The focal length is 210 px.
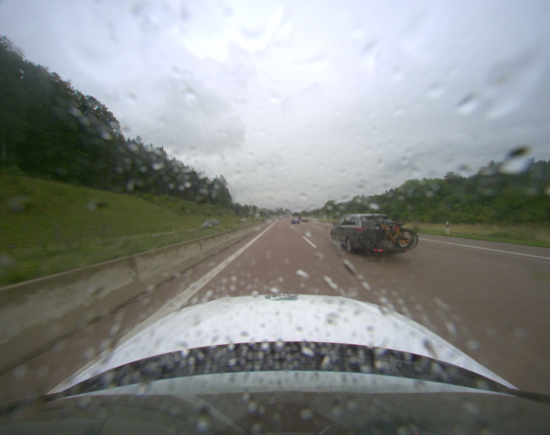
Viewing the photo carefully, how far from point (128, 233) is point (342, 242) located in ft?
123

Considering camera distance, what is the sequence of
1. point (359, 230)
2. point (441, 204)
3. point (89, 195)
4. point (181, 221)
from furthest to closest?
point (181, 221)
point (89, 195)
point (441, 204)
point (359, 230)

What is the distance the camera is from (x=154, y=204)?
64.9 m

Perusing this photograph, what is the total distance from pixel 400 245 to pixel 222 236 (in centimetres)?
799

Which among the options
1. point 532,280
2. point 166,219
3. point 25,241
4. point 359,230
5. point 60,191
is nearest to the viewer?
point 532,280

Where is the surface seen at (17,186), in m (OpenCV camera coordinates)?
(-40.97, -4.59, 32.25)

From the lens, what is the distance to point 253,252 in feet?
30.3

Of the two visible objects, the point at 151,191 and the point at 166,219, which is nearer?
the point at 166,219

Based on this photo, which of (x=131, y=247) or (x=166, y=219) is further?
(x=166, y=219)

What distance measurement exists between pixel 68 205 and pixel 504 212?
206 ft

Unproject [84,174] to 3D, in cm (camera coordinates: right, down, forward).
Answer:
(-5093, -1095, 5405)

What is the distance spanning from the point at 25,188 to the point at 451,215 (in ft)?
211

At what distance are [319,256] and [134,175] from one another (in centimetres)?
8682

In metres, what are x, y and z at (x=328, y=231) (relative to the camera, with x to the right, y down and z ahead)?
(5.19, 1.57, 21.62)

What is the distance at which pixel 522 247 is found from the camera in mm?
9131

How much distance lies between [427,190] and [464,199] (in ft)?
33.7

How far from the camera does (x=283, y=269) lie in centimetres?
613

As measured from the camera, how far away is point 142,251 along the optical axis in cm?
478

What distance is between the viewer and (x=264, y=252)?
8.98 metres

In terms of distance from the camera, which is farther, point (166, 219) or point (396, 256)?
point (166, 219)

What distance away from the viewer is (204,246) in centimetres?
805

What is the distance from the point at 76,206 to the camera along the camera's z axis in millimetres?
35617

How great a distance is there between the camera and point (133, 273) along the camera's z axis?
422 centimetres
